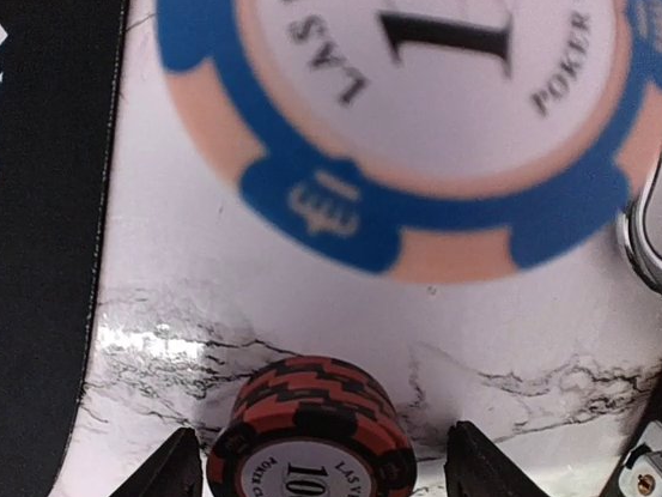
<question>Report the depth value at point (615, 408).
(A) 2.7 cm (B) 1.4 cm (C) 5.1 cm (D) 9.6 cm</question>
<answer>(D)</answer>
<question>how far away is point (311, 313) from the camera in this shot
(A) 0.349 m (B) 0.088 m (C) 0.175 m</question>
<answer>(B)</answer>
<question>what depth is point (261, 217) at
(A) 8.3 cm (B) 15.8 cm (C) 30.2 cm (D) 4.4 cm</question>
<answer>(A)</answer>
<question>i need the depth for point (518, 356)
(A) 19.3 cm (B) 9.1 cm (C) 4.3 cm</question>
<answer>(B)</answer>
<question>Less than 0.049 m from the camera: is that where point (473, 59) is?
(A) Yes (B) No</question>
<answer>(B)</answer>
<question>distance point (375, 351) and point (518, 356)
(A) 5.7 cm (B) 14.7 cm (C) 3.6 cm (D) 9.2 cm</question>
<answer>(C)</answer>
